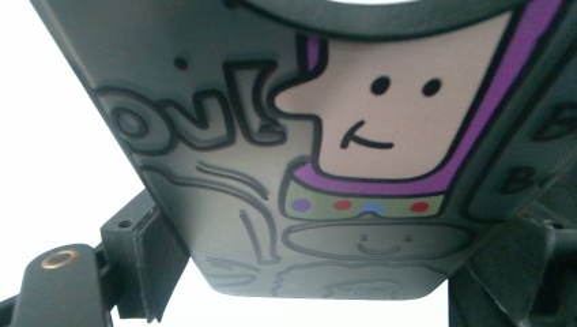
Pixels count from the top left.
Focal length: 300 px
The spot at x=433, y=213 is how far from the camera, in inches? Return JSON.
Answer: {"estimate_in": 2.4}
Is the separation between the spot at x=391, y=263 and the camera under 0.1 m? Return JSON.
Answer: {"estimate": true}
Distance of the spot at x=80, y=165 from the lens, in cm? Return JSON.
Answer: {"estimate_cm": 15.6}
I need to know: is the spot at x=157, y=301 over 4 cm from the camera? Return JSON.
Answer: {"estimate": true}
